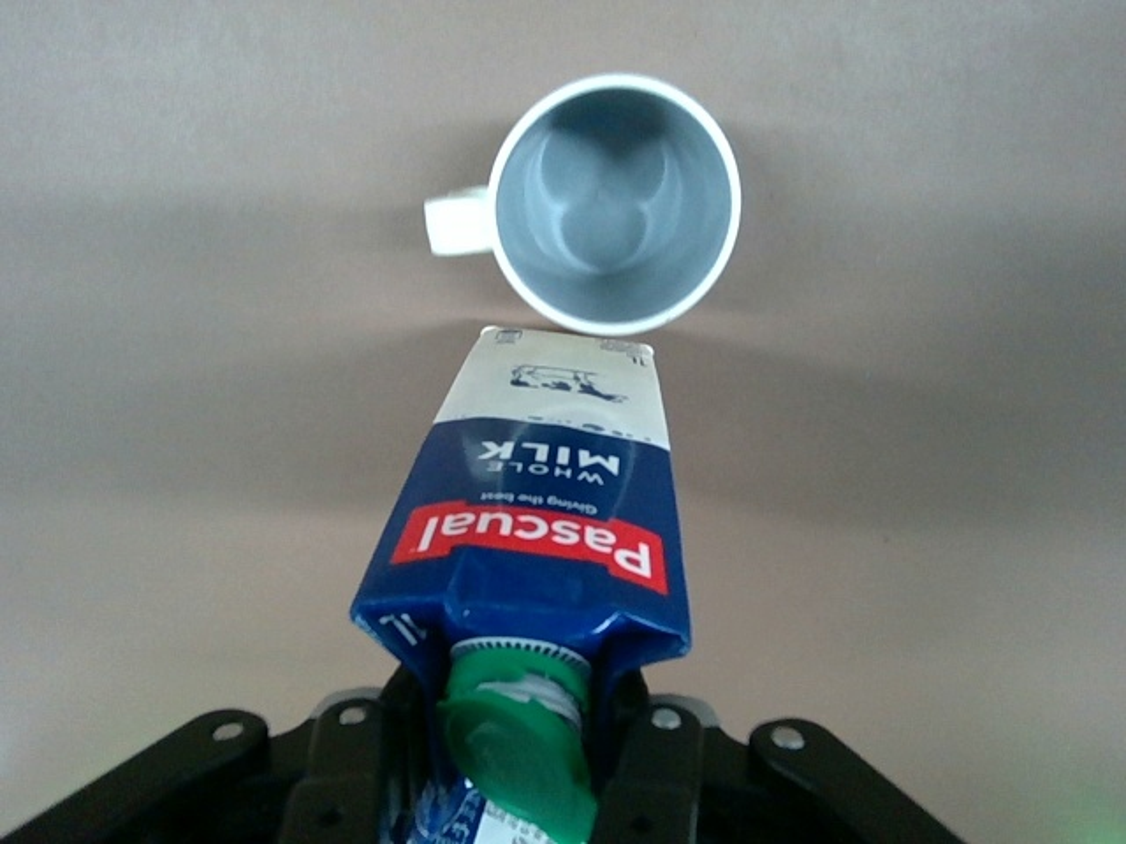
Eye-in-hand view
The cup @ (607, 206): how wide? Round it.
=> 0.09 m.
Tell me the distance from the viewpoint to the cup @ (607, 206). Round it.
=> 0.31 m.
